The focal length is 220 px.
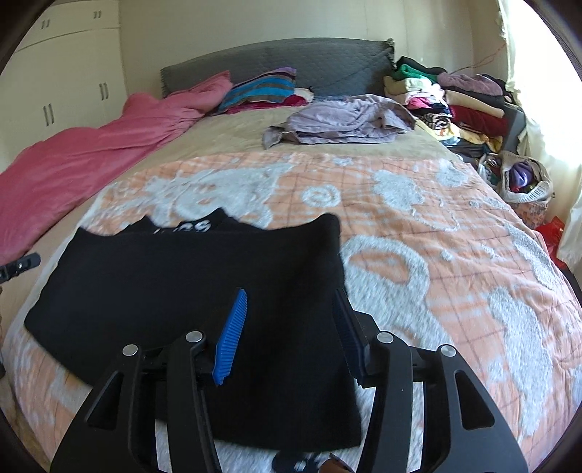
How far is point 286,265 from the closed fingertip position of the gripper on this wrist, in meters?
0.077

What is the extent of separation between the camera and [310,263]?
19.3 cm

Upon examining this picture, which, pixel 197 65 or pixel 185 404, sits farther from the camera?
pixel 197 65

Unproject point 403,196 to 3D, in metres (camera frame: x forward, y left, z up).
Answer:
(0.330, -0.189, 0.070)

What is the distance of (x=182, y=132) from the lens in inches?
41.21

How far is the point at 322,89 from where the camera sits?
59.17 inches

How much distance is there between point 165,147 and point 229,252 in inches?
34.82

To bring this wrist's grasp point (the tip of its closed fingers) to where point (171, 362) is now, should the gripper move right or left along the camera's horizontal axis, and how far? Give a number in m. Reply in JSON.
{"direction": "left", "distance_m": 0.041}

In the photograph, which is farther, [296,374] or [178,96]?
[178,96]

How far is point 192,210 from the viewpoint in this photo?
0.344 m

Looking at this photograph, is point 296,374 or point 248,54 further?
point 248,54

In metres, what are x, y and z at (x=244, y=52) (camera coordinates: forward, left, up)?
(1.419, 0.387, 1.625)

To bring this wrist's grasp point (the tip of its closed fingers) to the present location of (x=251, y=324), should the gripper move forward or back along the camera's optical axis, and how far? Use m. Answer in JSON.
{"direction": "forward", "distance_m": 0.037}

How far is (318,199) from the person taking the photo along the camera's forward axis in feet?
1.109

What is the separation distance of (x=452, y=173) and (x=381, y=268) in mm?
385

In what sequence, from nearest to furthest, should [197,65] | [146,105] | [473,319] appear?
[473,319] < [146,105] < [197,65]

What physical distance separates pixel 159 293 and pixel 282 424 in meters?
0.165

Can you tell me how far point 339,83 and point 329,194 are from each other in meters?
1.659

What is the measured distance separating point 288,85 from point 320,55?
0.480 meters

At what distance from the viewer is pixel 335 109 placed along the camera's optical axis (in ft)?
2.033

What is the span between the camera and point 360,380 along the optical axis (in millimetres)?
64

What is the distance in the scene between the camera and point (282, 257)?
214 millimetres

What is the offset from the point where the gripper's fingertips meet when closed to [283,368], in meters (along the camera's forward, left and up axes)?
(0.002, 0.005, -0.050)

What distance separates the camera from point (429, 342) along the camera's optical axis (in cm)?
14.7

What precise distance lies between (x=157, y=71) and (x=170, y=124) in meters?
1.623

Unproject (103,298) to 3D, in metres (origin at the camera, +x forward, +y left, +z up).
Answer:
(0.182, 0.211, -0.068)

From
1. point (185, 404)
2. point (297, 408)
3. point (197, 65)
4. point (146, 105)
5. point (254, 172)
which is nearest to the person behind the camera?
point (185, 404)
